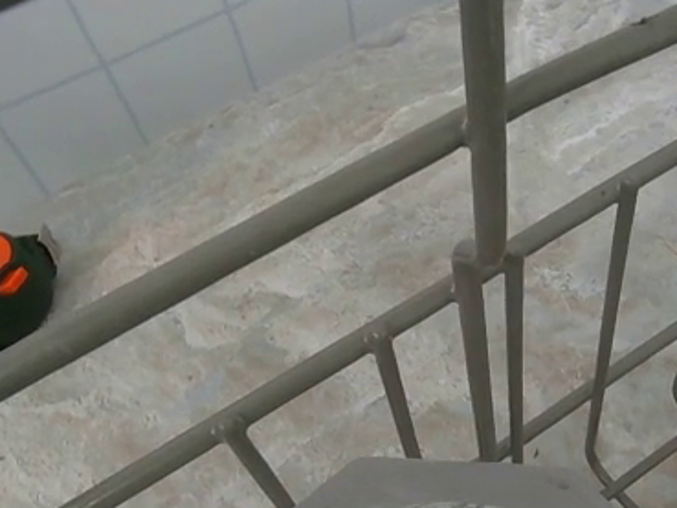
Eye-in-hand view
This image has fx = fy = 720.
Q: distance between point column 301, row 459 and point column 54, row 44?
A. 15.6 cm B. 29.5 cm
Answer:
B
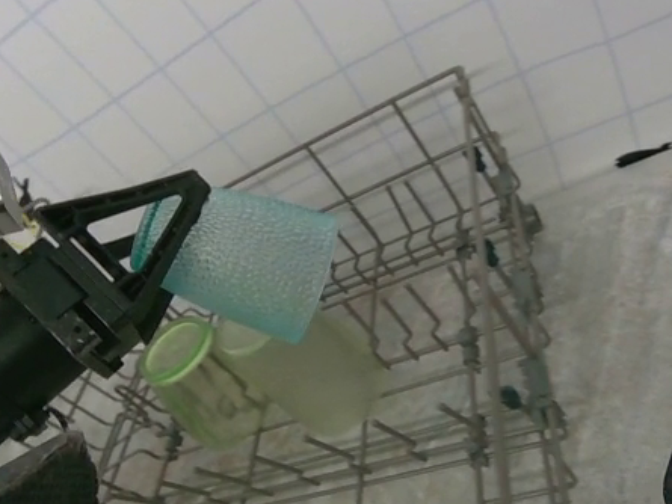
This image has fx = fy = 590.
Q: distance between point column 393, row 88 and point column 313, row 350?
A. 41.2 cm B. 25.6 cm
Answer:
B
